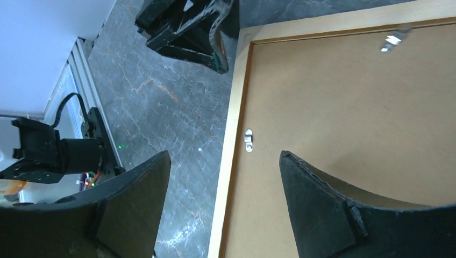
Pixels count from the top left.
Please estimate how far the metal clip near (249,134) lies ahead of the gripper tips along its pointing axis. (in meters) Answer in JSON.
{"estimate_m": 0.065}
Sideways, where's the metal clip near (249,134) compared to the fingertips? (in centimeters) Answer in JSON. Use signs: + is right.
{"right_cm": 2.4}
